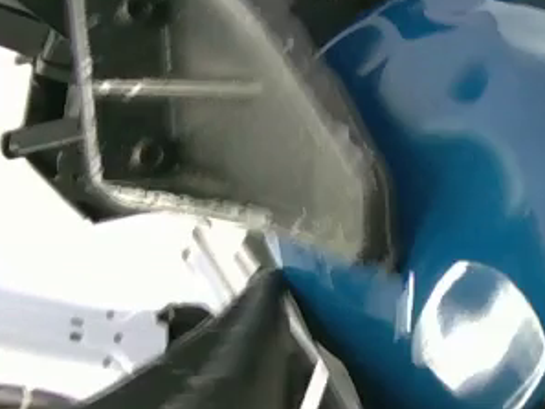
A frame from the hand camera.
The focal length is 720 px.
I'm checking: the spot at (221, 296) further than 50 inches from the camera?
No

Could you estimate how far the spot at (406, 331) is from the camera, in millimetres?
103 millimetres

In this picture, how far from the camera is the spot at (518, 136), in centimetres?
10.0 centimetres

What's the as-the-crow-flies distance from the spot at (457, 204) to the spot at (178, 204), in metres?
0.060 metres

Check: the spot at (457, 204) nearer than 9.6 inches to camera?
Yes

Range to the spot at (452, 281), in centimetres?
9.8 centimetres

